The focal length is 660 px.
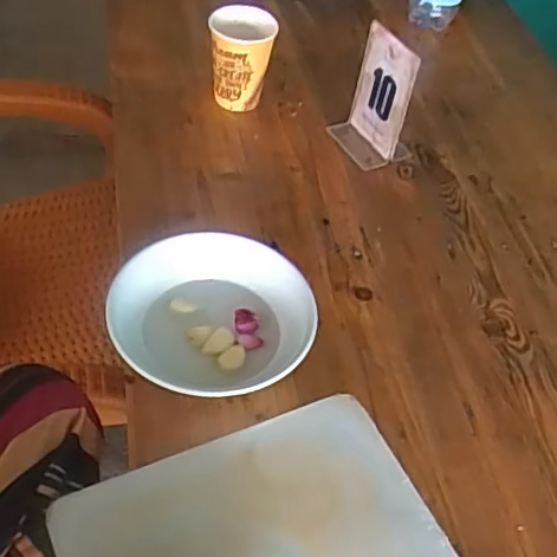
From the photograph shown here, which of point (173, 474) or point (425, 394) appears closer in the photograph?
point (173, 474)

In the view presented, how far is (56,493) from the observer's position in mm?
445

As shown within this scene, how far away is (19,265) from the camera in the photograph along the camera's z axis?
1039mm

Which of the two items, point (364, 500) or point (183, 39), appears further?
point (183, 39)

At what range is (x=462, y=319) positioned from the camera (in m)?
0.603

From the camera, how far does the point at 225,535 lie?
1.422ft

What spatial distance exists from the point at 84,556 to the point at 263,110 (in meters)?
0.536

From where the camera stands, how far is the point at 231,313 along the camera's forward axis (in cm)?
54.1

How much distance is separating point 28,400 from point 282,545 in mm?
220

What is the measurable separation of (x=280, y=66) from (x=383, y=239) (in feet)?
0.936

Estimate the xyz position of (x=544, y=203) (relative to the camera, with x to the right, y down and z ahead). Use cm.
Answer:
(28.1, -7.6, 72.7)

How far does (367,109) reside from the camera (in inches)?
29.43

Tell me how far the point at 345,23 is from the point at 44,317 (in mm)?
601

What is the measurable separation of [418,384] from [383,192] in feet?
0.797

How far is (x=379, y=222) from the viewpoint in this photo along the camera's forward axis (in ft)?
2.227

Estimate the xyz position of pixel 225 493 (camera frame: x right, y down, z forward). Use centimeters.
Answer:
(-3.8, 15.3, 45.1)

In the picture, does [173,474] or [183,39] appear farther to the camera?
[183,39]

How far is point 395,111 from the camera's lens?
706 millimetres

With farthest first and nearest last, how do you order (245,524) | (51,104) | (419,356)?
1. (51,104)
2. (419,356)
3. (245,524)

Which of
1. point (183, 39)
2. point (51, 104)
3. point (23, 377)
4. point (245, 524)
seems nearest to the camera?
point (245, 524)

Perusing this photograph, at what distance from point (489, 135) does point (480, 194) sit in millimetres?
104

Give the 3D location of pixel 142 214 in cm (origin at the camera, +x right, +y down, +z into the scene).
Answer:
(-14.5, -6.6, 70.4)

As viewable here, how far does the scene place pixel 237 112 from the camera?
0.776 metres
